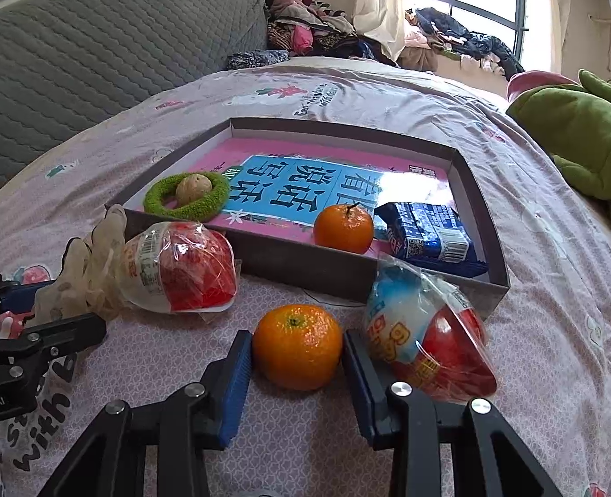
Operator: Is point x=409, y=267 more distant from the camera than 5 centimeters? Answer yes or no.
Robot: yes
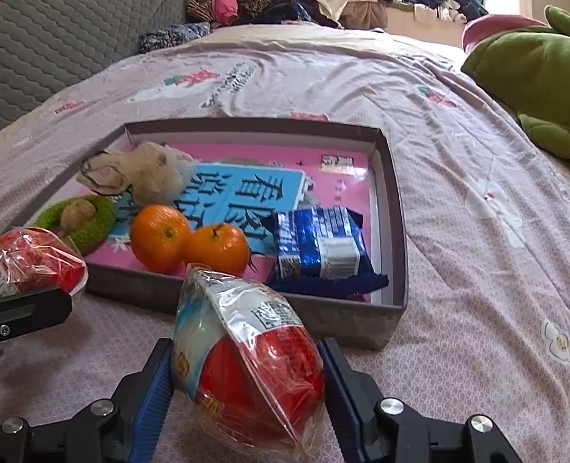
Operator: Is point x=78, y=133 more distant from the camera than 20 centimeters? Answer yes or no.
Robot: yes
